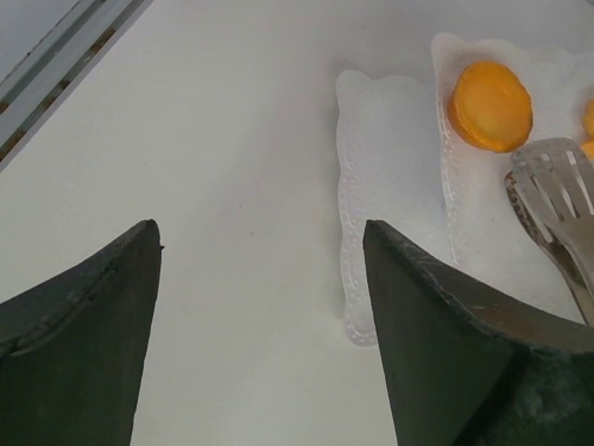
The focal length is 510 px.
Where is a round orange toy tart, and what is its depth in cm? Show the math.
Location: (490, 115)
Opposite edges: (454, 90), (531, 125)
Apparent span = sqrt((531 - 454)**2 + (125 - 90)**2) = 85 px
Real span ~ 5.6 cm
Distance = focal length * real span / apparent span = 510 * 5.6 / 85 = 33.6 cm
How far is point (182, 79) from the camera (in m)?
0.46
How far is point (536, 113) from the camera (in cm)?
36.5
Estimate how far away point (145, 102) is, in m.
0.45
